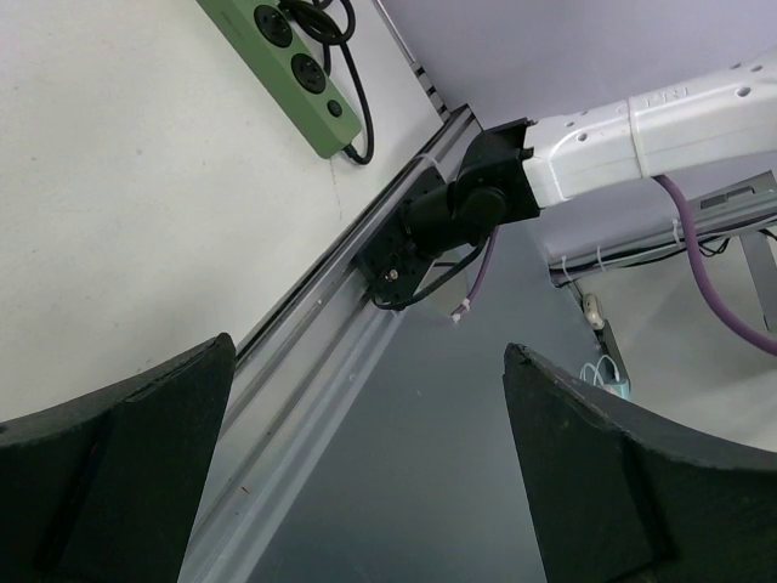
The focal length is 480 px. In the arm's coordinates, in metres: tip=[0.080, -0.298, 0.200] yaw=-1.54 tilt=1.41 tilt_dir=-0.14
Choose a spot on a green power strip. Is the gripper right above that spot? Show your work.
Green power strip: at (255, 27)
Spot straight below the gripper: (131, 420)
Error right in the picture ≈ 0.005 m
Error up in the picture ≈ 0.305 m
Picture right, in the arm's axes = (cos(yaw), sin(yaw)) = (cos(-1.54), sin(-1.54)) = (0.031, -1.000)
Picture up, in the arm's axes = (-sin(yaw), cos(yaw)) = (1.000, 0.031)
Move = error right × picture right + error up × picture up = 0.005 × (0.031, -1.000) + 0.305 × (1.000, 0.031) = (0.305, 0.004) m
New position = tip + move = (0.080, -0.298) + (0.305, 0.004) = (0.385, -0.294) m
Distance to move = √(0.305² + 0.004²) = 0.305 m
Lined up (within 0.02 m)? 0.305 ≥ 0.02, so no
